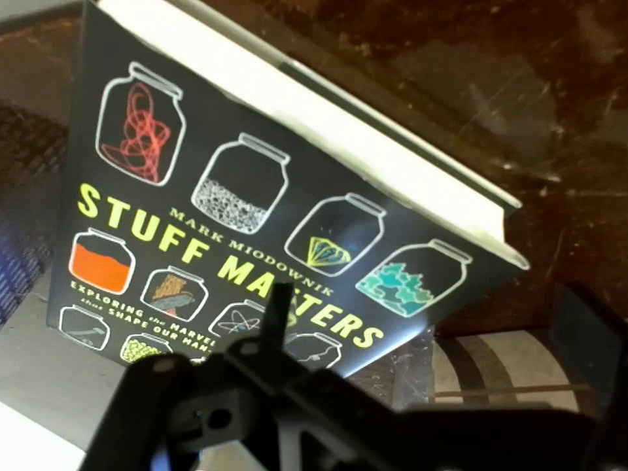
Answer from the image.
Is the distance from the camera to the spot at (122, 193) greater than the distance to the spot at (16, 294)? -> no
Is distance camera to the spot at (111, 135) smaller than 0.08 m? -> no
Does the spot at (533, 304) lie farther from the camera than the black book @ (254, 218)? -> yes
